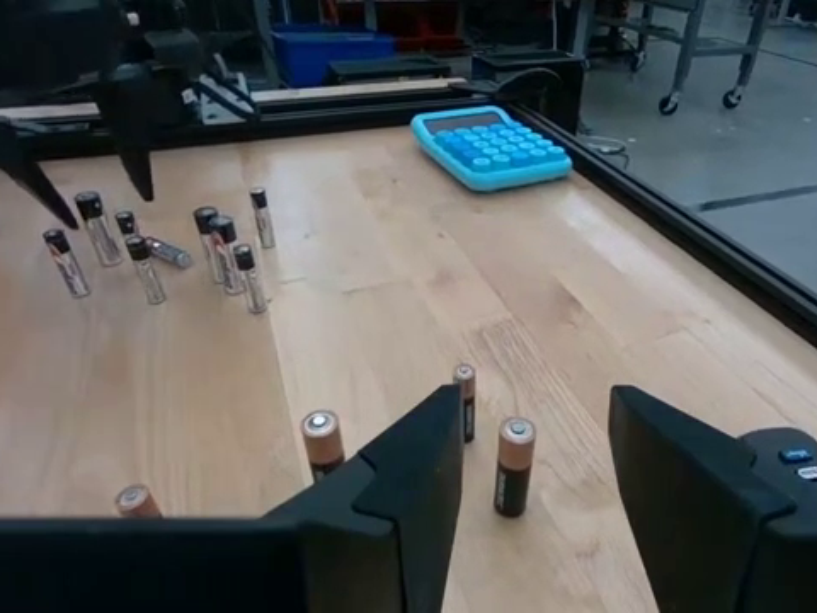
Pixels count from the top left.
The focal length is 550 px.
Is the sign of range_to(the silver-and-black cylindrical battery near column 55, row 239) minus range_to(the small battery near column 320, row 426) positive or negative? positive
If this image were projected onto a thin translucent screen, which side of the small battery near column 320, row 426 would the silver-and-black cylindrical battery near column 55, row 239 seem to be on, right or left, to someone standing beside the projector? left
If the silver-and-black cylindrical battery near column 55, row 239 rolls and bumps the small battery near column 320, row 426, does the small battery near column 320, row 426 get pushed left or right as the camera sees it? right
